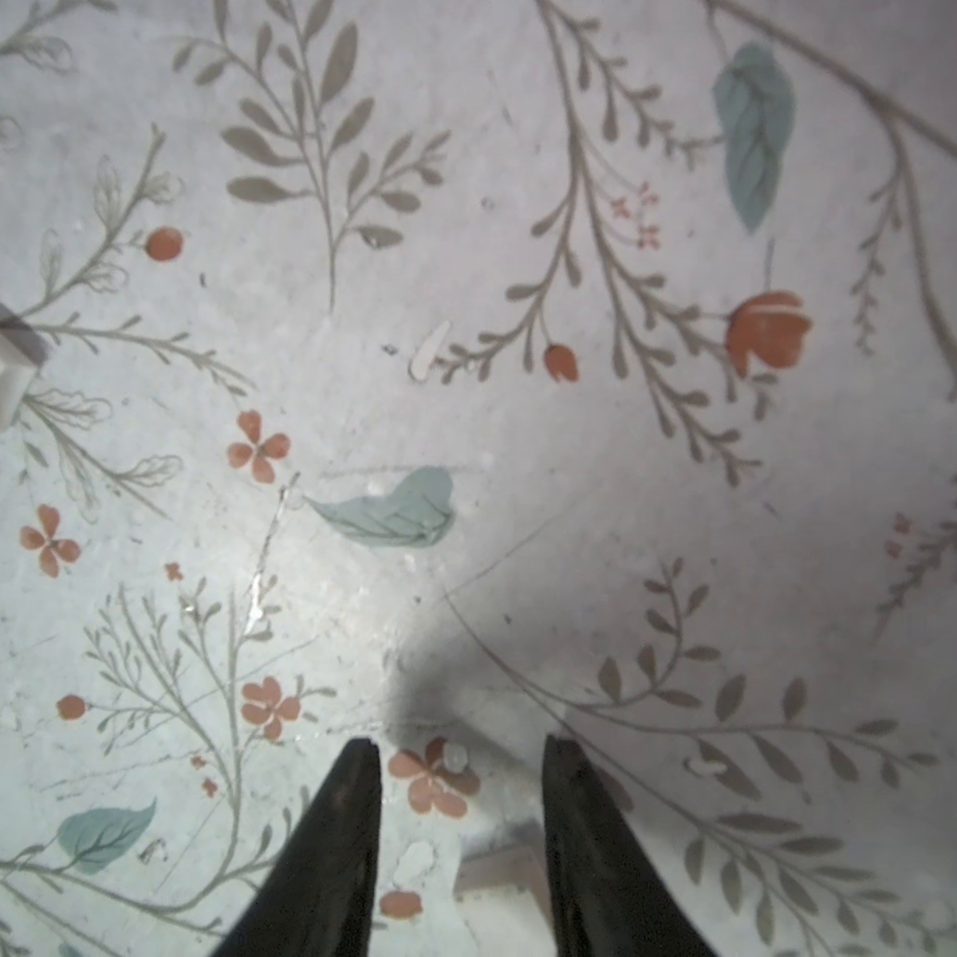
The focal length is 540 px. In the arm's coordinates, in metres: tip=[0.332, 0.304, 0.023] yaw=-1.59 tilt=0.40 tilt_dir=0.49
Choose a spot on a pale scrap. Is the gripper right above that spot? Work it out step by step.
Pale scrap: at (497, 875)
Where the gripper would land: (471, 751)
Gap right in the image: about 0.004 m
Gap up in the image: about -0.025 m
Image right, in the arm's axes = (cos(yaw), sin(yaw)) = (cos(-1.59), sin(-1.59)) = (-0.019, -1.000)
Image up, in the arm's axes = (-sin(yaw), cos(yaw)) = (1.000, -0.019)
Move = gap right * image right + gap up * image up = 0.004 * (-0.019, -1.000) + (-0.025) * (1.000, -0.019) = (-0.025, -0.004) m
New position = tip + move = (0.332, 0.304) + (-0.025, -0.004) = (0.307, 0.300) m
Distance to move = sqrt((-0.025)^2 + (-0.004)^2) = 0.025 m
Lined up (within 0.02 m)? 0.025 >= 0.02, so no
